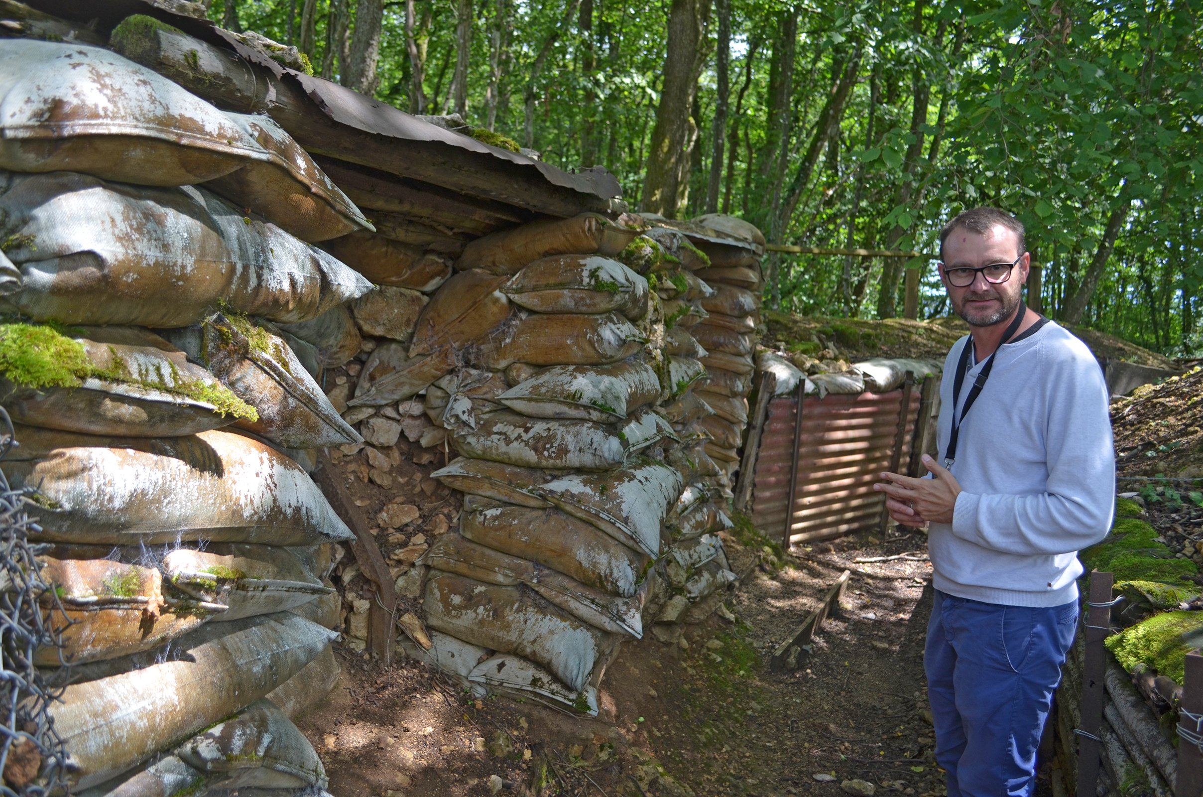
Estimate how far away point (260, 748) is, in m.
2.01
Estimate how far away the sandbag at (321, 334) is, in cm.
300.8
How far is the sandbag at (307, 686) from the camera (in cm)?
280.3
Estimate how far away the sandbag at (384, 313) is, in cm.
369.1
